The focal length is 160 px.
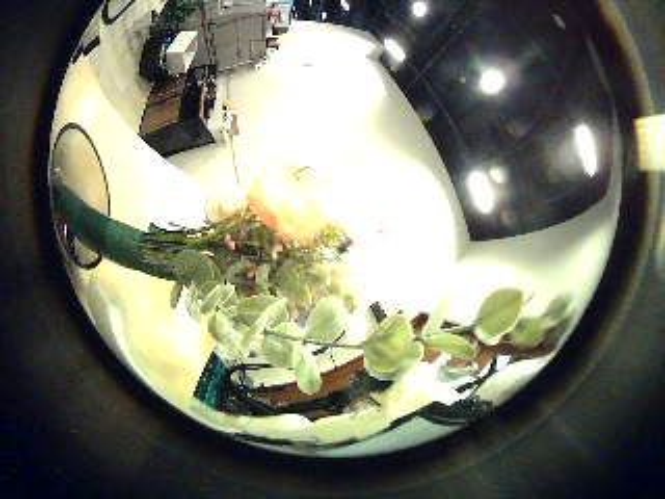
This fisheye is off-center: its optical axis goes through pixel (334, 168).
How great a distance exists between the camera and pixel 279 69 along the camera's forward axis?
198.6 centimetres

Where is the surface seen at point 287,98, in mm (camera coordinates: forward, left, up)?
(1830, 591, 879)

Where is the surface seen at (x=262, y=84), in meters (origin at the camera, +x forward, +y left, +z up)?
(1.799, 0.946, 1.111)

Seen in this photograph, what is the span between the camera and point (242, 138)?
1466mm

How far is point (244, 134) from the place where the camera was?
1.488m

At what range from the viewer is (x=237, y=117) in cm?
152.6

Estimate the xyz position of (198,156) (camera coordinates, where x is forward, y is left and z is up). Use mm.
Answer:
(1251, 1363, 118)

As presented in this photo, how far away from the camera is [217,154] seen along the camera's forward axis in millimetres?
1331

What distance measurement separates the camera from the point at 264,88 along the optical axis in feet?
5.850

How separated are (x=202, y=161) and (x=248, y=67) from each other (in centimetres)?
149.7

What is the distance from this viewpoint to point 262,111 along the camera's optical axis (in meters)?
1.657

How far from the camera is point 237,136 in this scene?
1.457 metres

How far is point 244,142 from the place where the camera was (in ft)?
4.788
